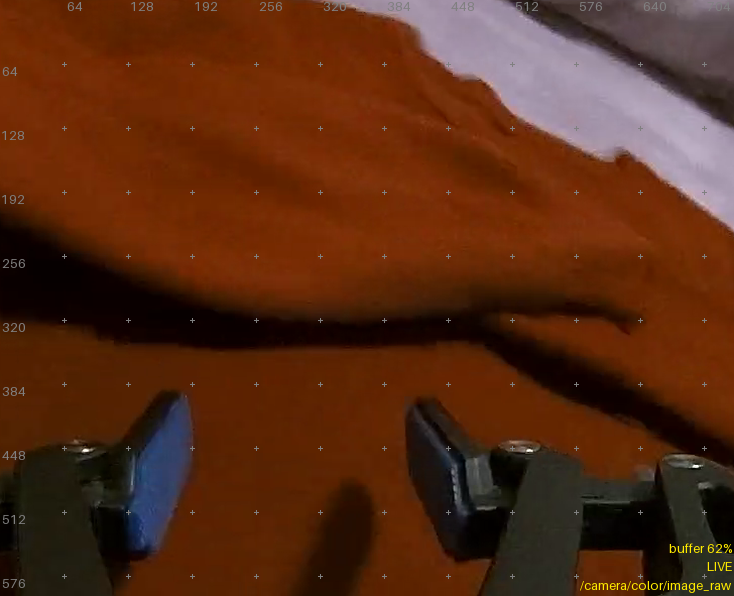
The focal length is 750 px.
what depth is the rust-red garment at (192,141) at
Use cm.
21.5 cm

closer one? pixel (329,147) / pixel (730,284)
pixel (329,147)

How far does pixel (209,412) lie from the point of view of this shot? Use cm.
17.1 cm

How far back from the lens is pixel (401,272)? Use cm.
21.6 cm

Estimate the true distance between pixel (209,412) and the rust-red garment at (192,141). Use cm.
8.6 cm

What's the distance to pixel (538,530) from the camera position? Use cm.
8.5 cm

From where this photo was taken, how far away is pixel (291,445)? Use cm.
17.6 cm

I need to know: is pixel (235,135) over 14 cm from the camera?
yes

